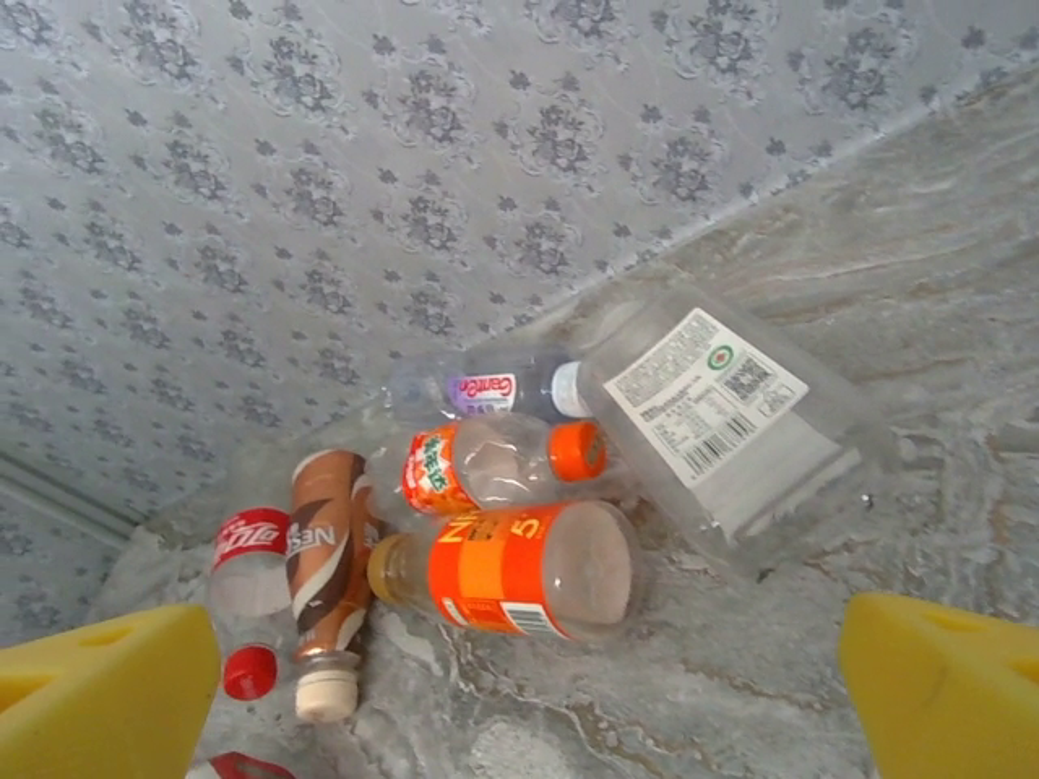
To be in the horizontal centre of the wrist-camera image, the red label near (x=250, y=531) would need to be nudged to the right.
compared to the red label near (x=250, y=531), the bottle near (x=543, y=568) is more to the right in this shot.
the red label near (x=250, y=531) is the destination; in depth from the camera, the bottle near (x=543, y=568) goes farther
